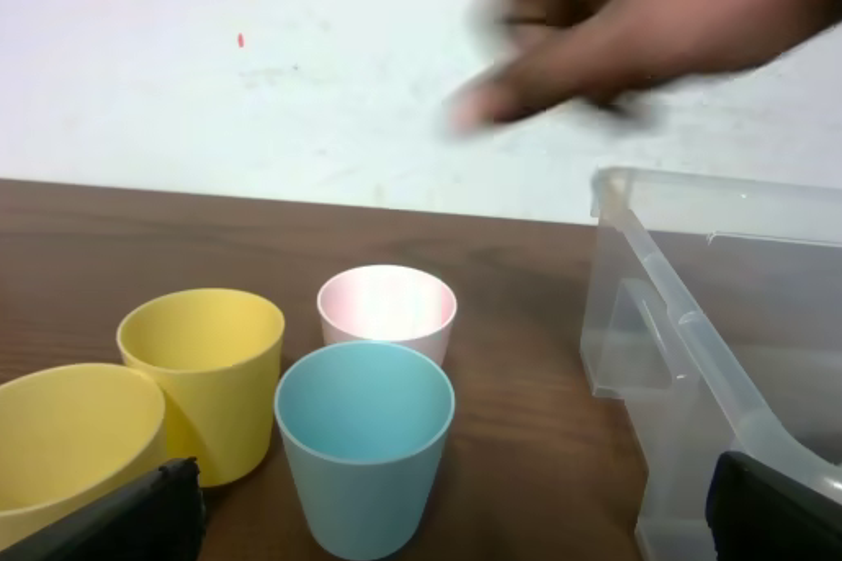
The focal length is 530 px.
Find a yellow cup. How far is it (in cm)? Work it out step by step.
Location: (200, 337)
Opposite edges: (181, 291), (261, 458)
Apparent size = sqrt((261 - 181)**2 + (458 - 291)**2) = 185 px
Actual size ~ 10.4 cm
Depth = focal length * actual size / apparent size = 530 * 10.4 / 185 = 29.8 cm
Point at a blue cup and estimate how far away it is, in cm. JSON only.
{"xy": [367, 398], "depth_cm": 27.7}
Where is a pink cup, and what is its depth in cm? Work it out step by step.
Location: (385, 303)
Opposite edges: (317, 297), (451, 320)
Apparent size = sqrt((451 - 317)**2 + (320 - 297)**2) = 136 px
Actual size ~ 8.5 cm
Depth = focal length * actual size / apparent size = 530 * 8.5 / 136 = 33.1 cm
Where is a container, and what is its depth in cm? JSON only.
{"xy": [774, 341], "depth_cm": 41.8}
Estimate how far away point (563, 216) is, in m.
0.604
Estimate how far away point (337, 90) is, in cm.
53.7
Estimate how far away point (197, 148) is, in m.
0.572
